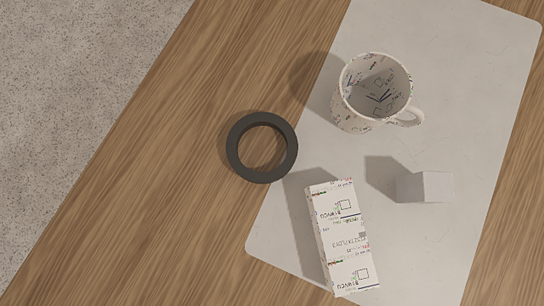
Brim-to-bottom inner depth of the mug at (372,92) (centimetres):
8.9 centimeters
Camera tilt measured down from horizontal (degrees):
79°
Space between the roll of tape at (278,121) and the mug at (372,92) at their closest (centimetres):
6.5 centimeters
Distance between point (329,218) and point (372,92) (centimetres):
21.7 centimeters
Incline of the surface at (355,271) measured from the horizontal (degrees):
0°
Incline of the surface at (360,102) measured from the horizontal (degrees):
0°
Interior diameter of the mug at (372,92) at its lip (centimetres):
8.8 centimeters
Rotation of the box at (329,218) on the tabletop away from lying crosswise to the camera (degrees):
78°
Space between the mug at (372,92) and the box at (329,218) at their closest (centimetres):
7.1 centimeters
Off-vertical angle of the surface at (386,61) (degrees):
3°
